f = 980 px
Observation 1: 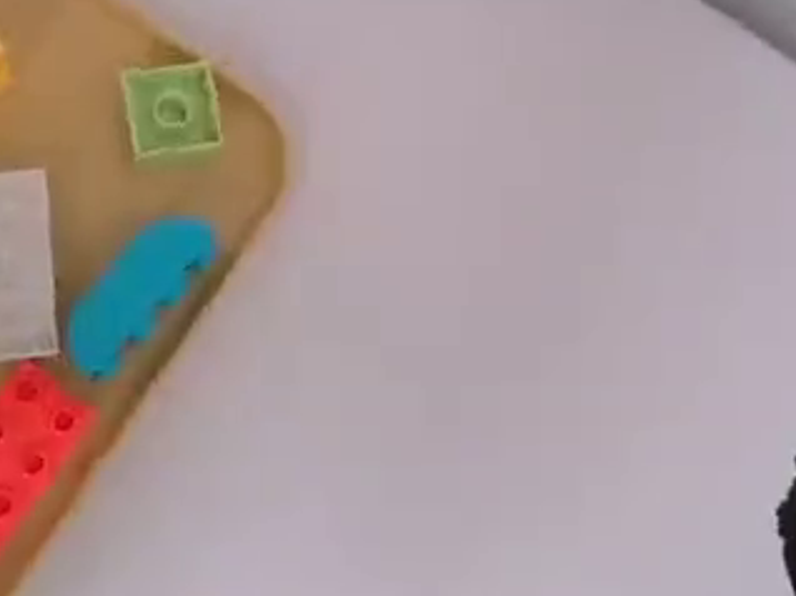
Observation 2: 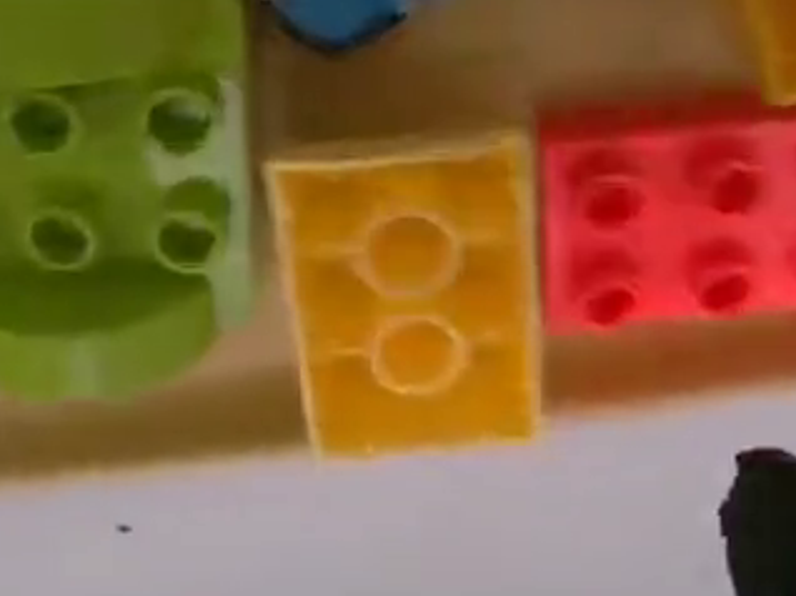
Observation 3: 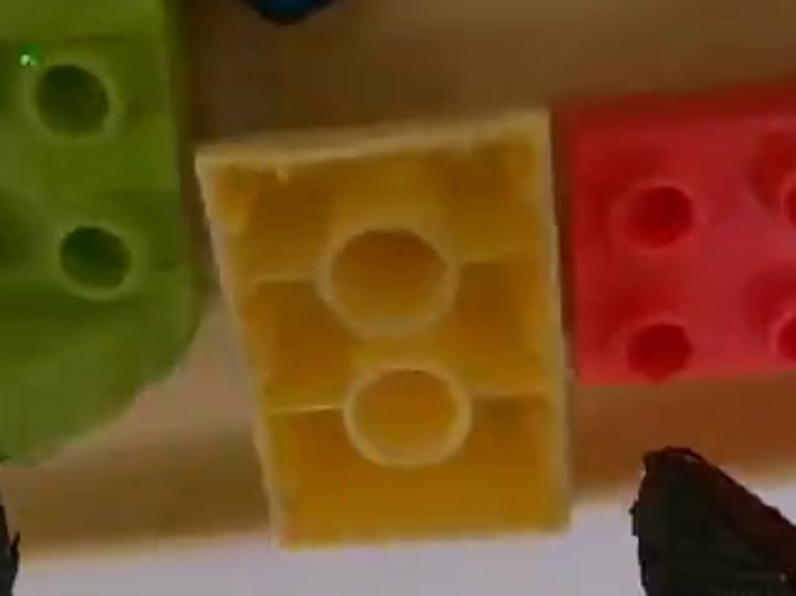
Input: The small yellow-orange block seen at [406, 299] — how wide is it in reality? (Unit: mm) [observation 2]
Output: roughly 31mm
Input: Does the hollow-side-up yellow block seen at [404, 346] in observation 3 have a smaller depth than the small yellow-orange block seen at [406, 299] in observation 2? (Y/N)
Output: Y
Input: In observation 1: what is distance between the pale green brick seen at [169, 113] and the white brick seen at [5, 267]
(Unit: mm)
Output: roughly 77mm
